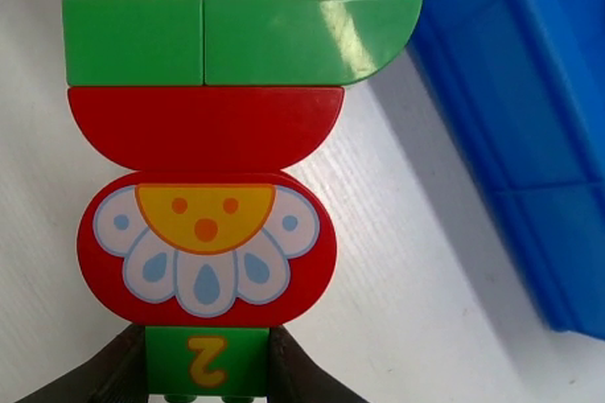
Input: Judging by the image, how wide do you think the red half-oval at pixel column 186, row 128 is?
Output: My estimate is 1.9 cm.
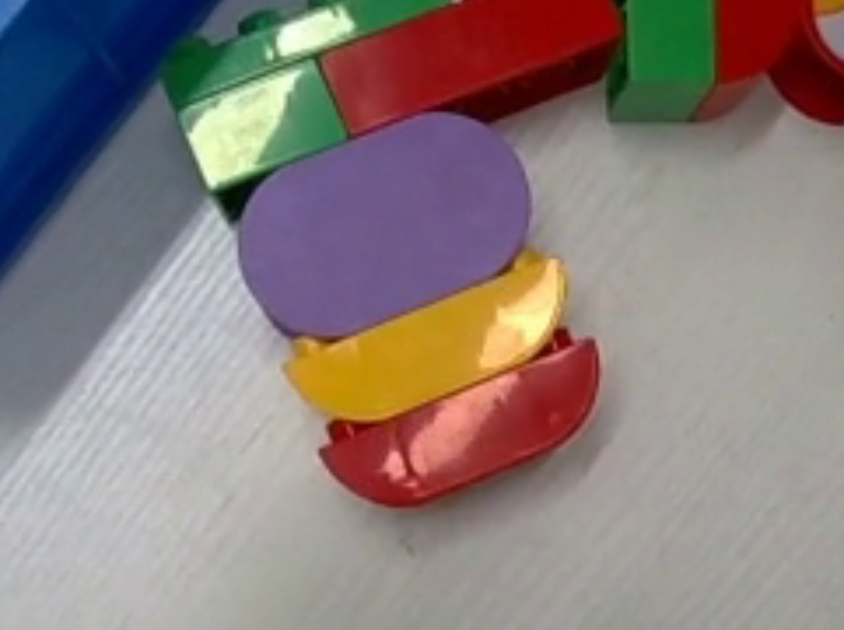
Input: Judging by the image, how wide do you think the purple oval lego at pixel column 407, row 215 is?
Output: My estimate is 3.8 cm.
